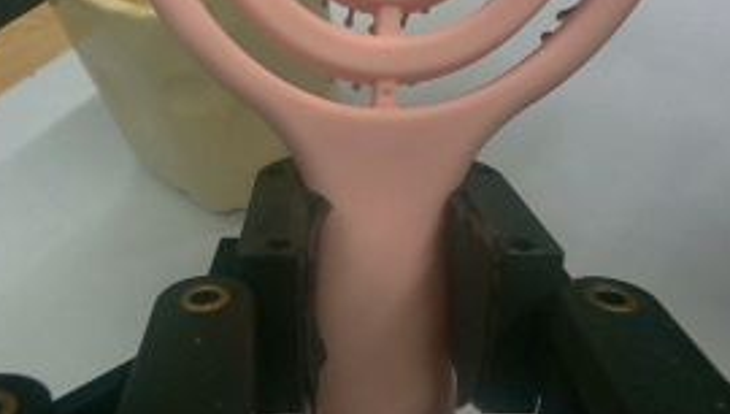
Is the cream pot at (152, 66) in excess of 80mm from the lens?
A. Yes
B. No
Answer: A
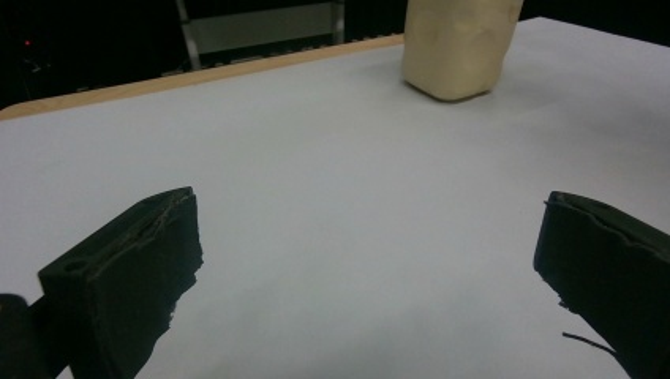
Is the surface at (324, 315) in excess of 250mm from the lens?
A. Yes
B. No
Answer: B
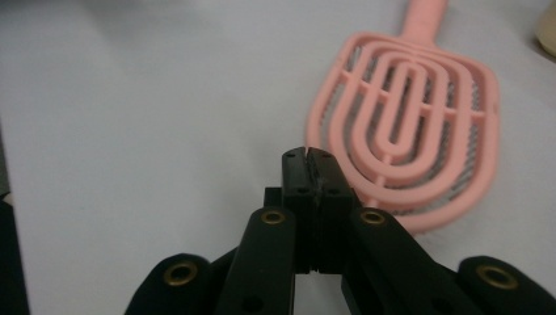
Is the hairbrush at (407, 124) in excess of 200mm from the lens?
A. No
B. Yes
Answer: A
